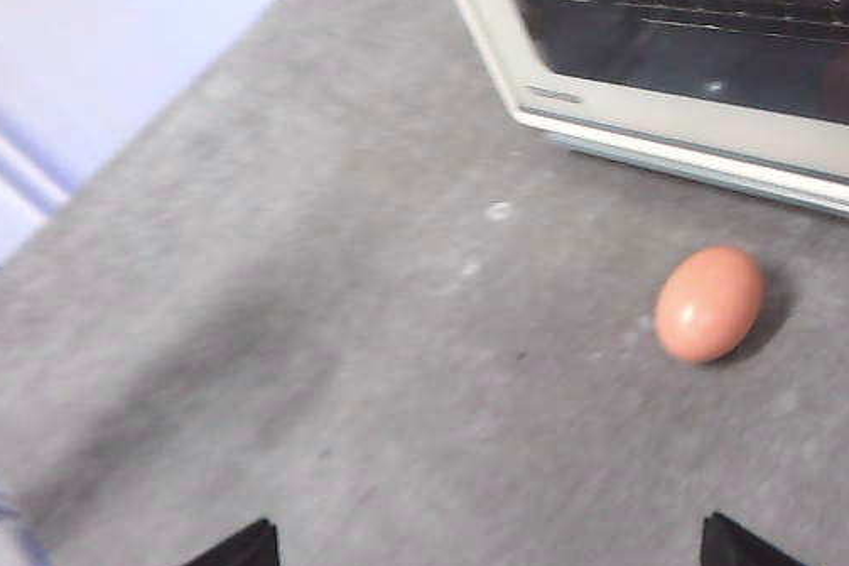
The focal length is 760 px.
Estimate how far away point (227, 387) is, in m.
0.492
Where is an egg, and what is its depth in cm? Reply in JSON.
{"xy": [711, 304], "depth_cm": 33.9}
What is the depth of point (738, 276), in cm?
34.4
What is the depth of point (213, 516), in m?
0.435
